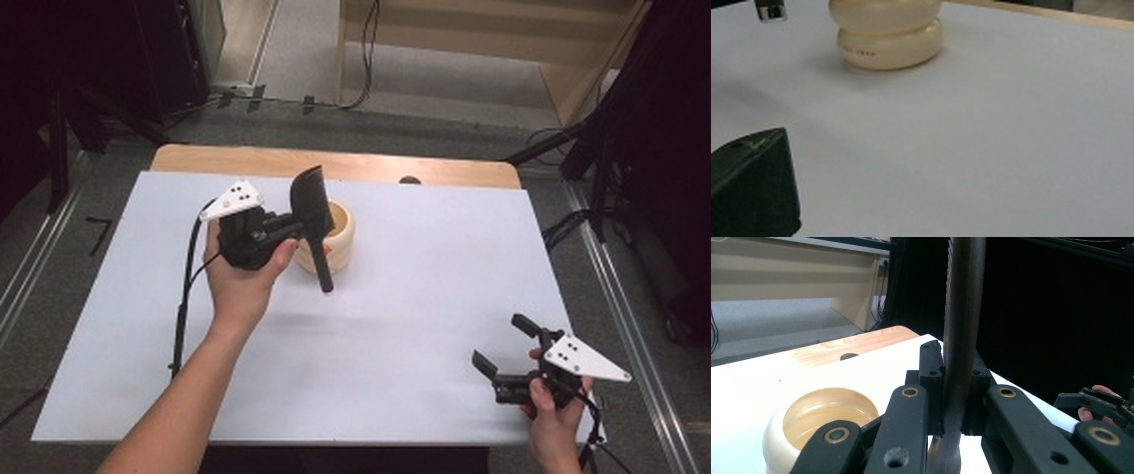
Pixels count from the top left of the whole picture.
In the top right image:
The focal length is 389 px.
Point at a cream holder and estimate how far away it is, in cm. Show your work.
Pixel: (885, 2)
Endpoints: (829, 6), (940, 1)
Size in the image = sqrt((940 - 829)^2 + (6 - 1)^2) = 111 px
True size ≈ 9.8 cm
Depth = focal length * true size / size in the image = 389 * 9.8 / 111 = 34.3 cm
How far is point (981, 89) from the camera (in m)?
0.32
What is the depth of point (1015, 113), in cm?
28.7
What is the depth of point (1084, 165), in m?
0.23
